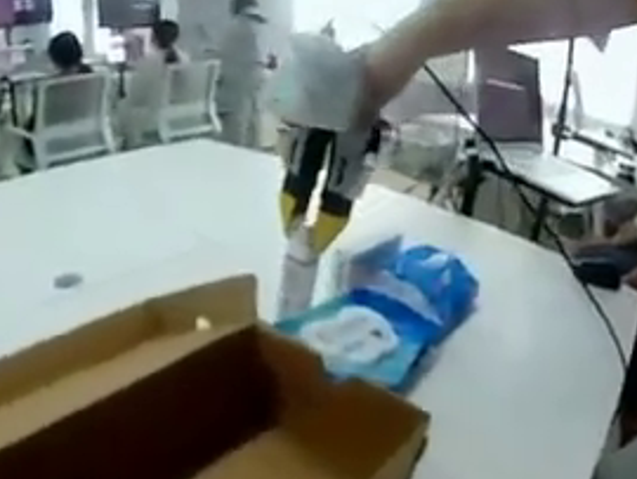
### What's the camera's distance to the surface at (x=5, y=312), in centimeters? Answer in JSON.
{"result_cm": 49.2}

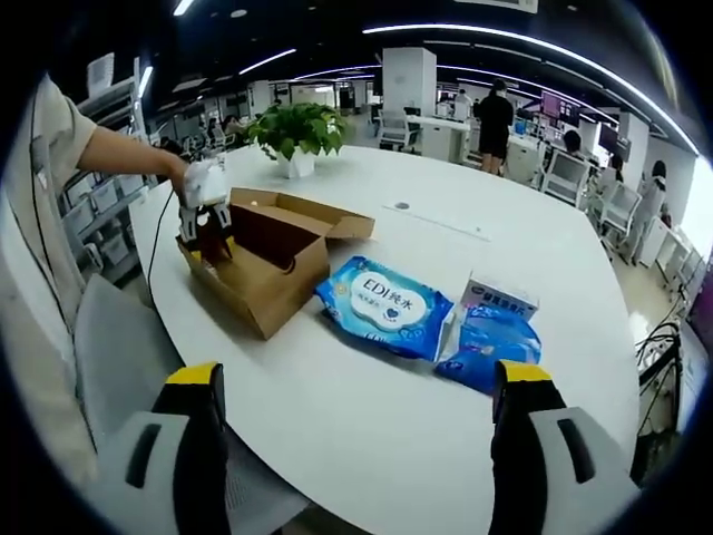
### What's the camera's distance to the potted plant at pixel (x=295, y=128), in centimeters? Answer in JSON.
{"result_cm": 67.6}

